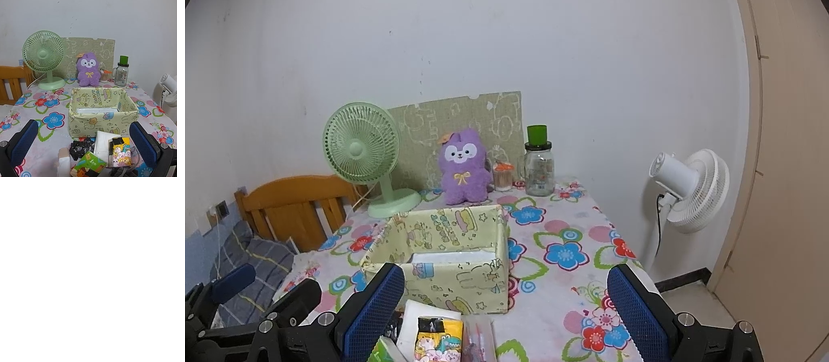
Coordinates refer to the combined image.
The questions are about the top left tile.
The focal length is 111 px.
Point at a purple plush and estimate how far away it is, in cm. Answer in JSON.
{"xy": [88, 70], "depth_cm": 64.3}
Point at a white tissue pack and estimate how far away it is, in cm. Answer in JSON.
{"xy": [103, 143], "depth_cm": 24.9}
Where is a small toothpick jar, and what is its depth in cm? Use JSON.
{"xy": [103, 76], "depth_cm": 70.3}
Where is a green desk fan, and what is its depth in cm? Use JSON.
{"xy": [44, 60], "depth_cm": 49.7}
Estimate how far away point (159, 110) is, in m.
0.43
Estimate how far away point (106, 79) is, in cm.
72.3
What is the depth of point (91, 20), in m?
0.62
